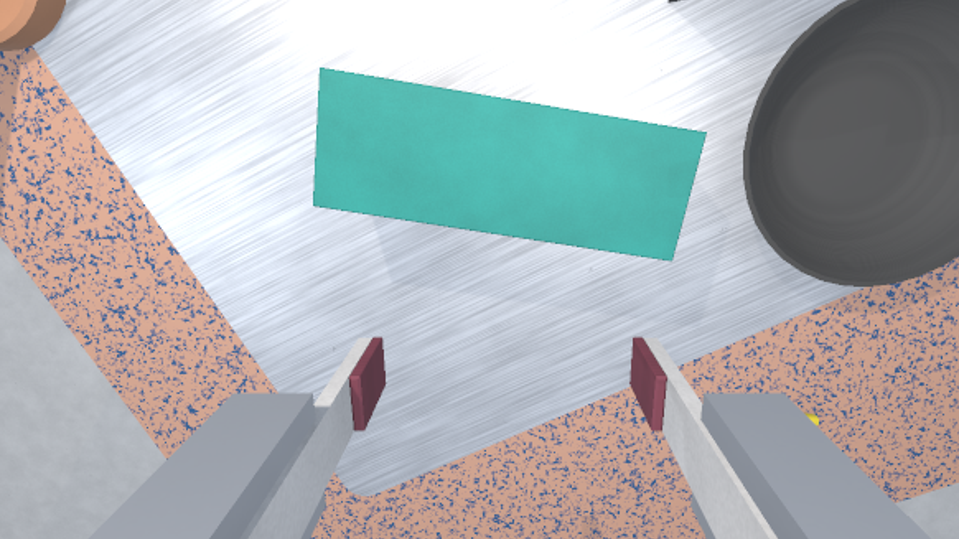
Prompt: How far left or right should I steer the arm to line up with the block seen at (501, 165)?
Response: left: 0.1 inches

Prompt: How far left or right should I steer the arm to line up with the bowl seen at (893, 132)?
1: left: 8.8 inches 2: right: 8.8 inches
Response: 2

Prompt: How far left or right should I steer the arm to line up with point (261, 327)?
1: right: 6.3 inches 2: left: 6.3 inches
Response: 2

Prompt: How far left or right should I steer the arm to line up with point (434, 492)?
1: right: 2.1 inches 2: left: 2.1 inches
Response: 2

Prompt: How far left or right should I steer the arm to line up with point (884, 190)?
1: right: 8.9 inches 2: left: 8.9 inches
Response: 1

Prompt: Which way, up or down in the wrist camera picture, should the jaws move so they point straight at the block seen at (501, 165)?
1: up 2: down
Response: 1

